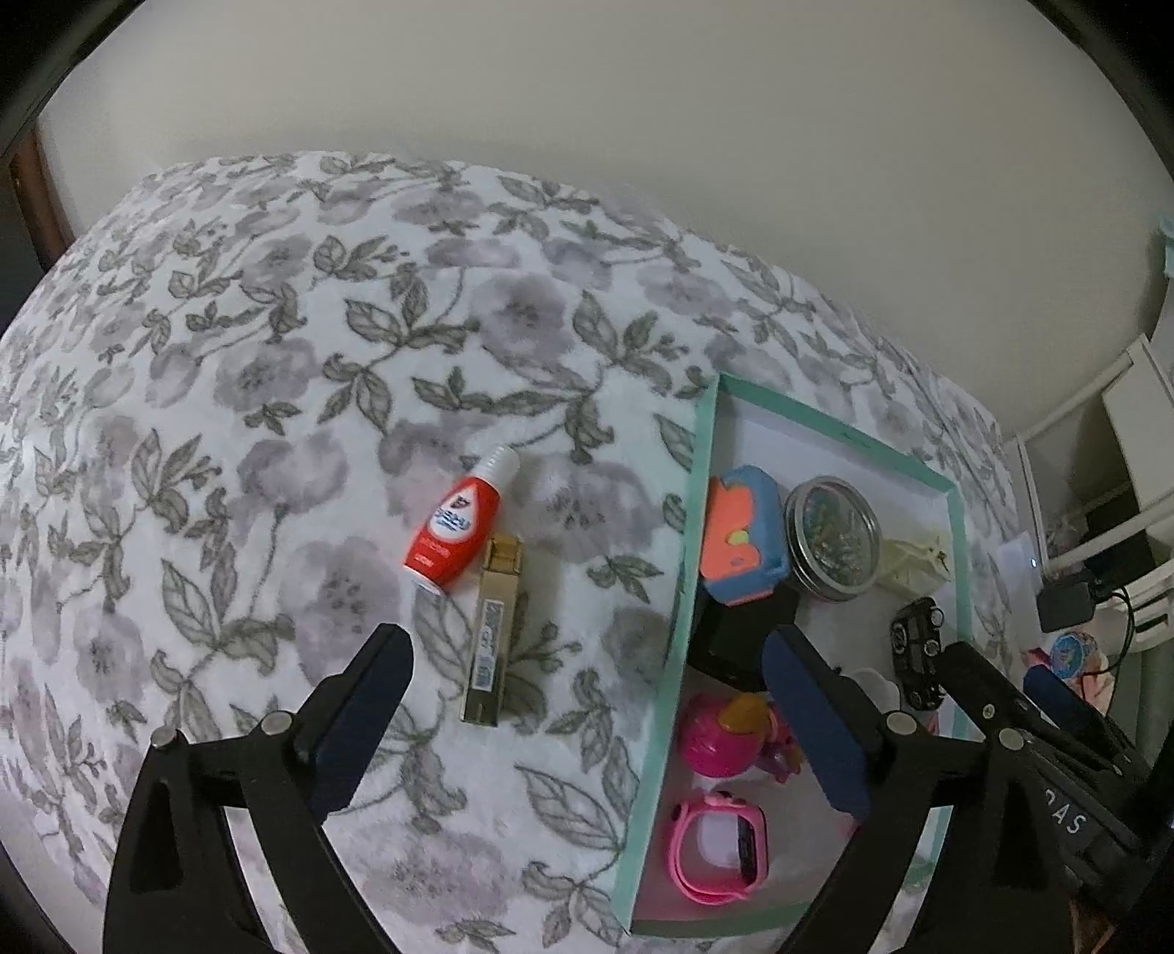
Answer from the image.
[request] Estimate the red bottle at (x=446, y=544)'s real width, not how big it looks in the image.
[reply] About 2.5 cm.
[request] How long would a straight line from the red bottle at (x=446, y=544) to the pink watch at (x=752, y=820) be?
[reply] About 19.1 cm, straight-line.
